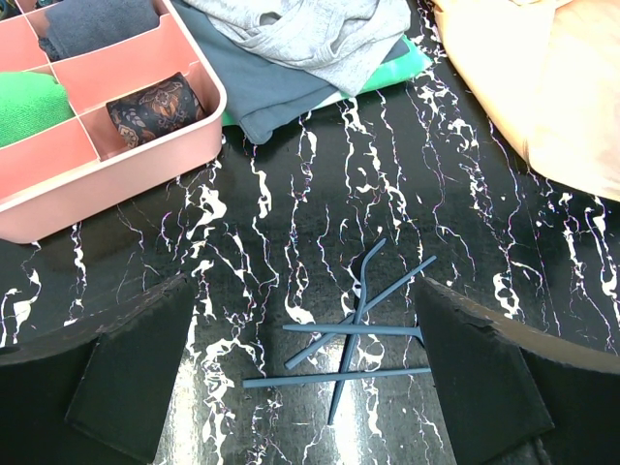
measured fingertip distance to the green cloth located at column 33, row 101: 30 cm
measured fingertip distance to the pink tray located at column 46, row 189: 24 cm
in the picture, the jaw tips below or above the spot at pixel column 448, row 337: above
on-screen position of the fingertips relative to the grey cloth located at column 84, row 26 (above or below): below
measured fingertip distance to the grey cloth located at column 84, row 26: 33 cm
